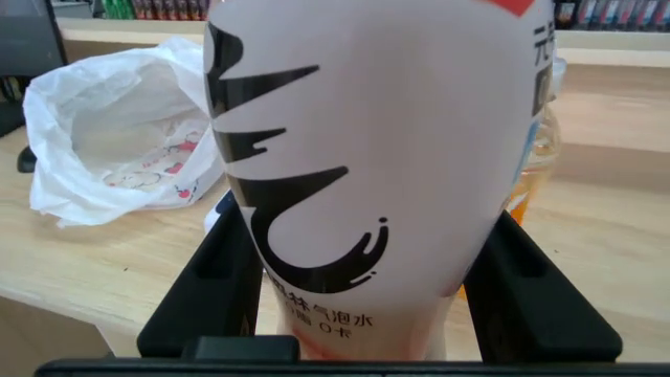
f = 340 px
I'd like the distance from the camera to the spot at pixel (573, 127). Answer in inches. Tell me briefly.
Approximately 22.1in.
Can you estimate how far the spot at pixel (161, 254) is from the spot at pixel (655, 184)? Answer in inches. Tell me briefly.
Around 26.5in, point to point.
What's the camera depth reading for the spot at pixel (213, 197)? Answer in inches. Tell me briefly.
The camera is 19.2in from the spot at pixel (213, 197).
What is the depth value of the spot at pixel (607, 171)? Answer in inches. Tell me briefly.
It's roughly 20.1in from the lens.
which is nearer, the spot at pixel (42, 315) or the spot at pixel (83, 125)
Tell me briefly.
Looks like the spot at pixel (42, 315).
What depth would a depth sensor at the camera report for the spot at pixel (161, 254)? Answer in inches. Tell me briefly.
Close to 15.9in.
How much distance separates the camera from the spot at pixel (655, 184)? Answer in inches. Tell me briefly.
It's about 19.0in away.
